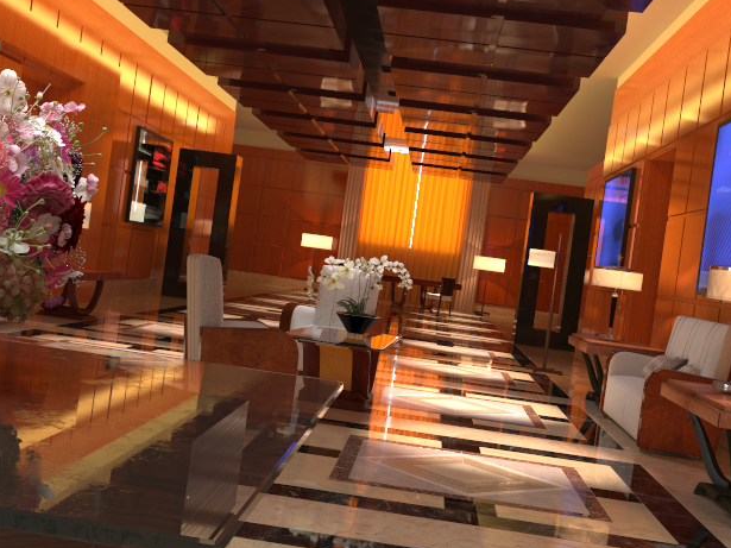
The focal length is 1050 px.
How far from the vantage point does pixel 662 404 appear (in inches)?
282

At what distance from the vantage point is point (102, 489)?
1291mm

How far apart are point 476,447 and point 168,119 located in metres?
12.0

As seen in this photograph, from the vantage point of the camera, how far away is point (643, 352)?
9.14 meters

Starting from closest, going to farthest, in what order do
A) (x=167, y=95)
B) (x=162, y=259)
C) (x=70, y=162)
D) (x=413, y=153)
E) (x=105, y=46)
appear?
(x=70, y=162) < (x=105, y=46) < (x=167, y=95) < (x=162, y=259) < (x=413, y=153)

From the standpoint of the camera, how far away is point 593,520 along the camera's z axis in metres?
4.94

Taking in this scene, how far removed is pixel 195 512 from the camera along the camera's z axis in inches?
48.8

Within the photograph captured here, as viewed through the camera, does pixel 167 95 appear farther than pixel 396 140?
No

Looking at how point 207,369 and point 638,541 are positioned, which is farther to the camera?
point 638,541

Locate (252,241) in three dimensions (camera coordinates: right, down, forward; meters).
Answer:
(-3.14, -0.89, 29.18)

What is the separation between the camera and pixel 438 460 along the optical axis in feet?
19.4

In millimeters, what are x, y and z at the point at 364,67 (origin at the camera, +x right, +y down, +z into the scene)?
(-21, -3385, 17201)

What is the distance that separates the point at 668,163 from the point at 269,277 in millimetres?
18054

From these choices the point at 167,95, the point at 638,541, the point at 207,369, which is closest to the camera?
the point at 207,369

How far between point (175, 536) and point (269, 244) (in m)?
28.1

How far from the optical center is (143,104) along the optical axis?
15.7 meters

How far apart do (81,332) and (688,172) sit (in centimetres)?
601

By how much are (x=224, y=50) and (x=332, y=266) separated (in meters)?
5.36

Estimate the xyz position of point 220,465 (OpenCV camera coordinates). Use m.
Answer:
(-0.21, 0.28, 1.52)

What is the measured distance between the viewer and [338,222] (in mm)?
29034

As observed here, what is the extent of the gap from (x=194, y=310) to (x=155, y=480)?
4755mm

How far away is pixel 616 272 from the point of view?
9602 millimetres

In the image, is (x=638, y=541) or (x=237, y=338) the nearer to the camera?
(x=638, y=541)
